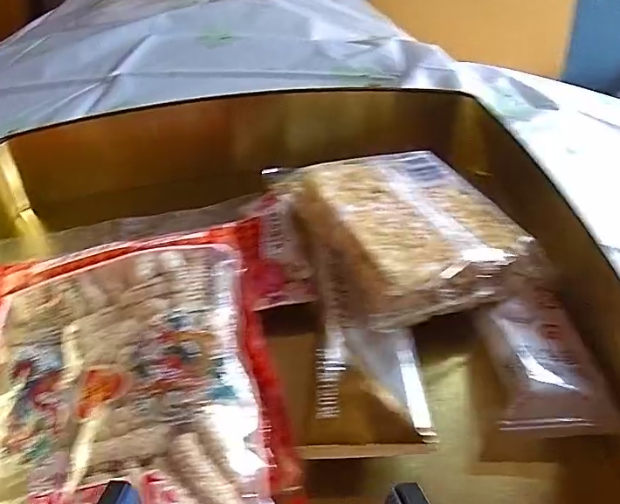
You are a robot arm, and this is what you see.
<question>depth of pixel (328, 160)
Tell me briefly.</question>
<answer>The depth of pixel (328, 160) is 305 mm.</answer>
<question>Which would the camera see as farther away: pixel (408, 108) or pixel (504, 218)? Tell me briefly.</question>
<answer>Checking pixel (408, 108) against pixel (504, 218), the farther from the camera turns out to be pixel (408, 108).</answer>
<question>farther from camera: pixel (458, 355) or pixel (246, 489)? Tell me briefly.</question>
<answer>Between pixel (458, 355) and pixel (246, 489), the greater distance from the camera belongs to pixel (458, 355).</answer>
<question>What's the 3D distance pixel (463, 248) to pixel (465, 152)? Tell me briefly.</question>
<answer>Pixel (463, 248) and pixel (465, 152) sit about 117 mm from each other.</answer>
